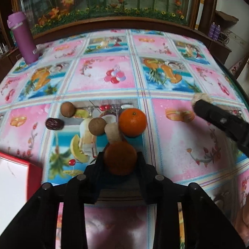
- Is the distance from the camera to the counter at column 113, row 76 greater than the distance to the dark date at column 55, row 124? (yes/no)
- Yes.
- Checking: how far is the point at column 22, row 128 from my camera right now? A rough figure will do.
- I'd say 15 cm.
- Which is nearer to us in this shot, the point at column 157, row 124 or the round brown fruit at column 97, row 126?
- Should be the round brown fruit at column 97, row 126.
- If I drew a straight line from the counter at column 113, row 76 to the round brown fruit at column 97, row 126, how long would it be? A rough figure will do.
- approx 12 cm
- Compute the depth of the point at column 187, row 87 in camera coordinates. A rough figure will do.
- About 20 cm.
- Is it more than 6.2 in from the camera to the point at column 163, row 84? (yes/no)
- Yes.
